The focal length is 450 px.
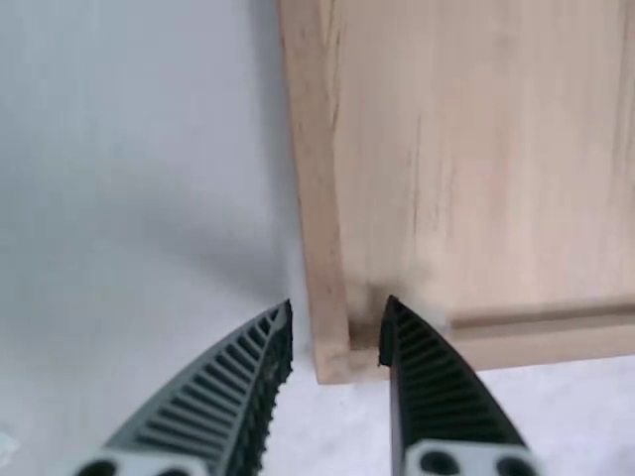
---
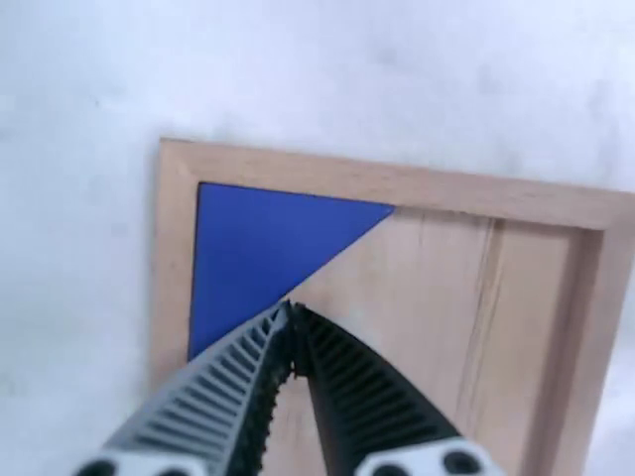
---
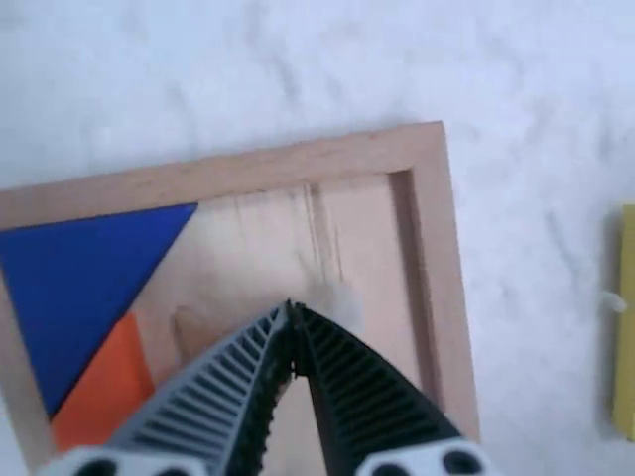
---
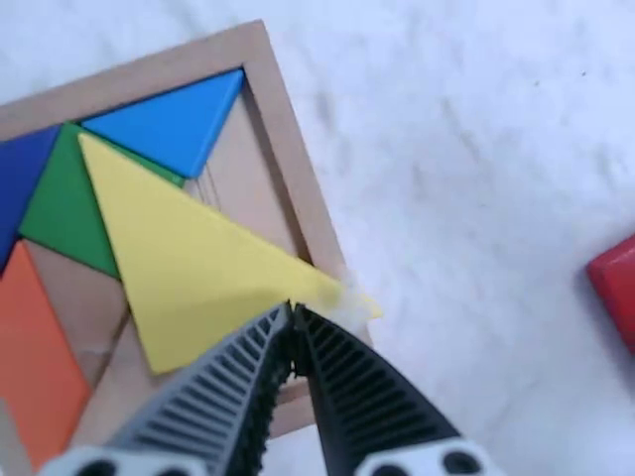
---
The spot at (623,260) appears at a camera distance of 140 mm.
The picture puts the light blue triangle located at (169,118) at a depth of 130 mm.
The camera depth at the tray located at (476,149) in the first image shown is 123 mm.
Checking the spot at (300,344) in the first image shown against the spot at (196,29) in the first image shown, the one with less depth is the spot at (196,29) in the first image shown.
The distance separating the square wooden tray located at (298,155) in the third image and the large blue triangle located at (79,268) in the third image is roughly 60 mm.
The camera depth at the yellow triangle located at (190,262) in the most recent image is 136 mm.
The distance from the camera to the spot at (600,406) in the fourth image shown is 154 mm.
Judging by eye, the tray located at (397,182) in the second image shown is 113 mm from the camera.
